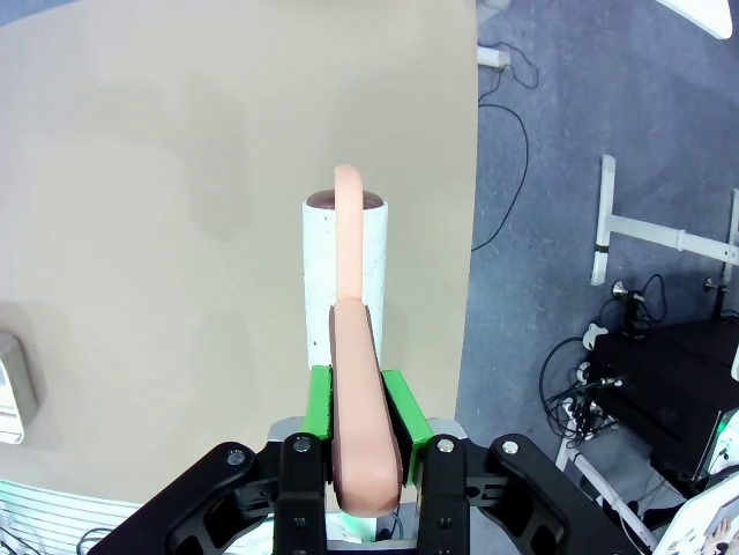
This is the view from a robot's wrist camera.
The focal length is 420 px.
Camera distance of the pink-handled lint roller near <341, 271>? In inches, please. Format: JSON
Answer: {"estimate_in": 7.0}
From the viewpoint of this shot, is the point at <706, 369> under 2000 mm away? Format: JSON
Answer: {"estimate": true}
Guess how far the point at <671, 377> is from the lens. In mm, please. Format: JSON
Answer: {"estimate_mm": 1069}
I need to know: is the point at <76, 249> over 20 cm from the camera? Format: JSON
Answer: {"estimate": true}
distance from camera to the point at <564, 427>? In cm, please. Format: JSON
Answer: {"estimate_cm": 161.2}
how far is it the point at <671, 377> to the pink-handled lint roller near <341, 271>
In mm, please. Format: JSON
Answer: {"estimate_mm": 1351}
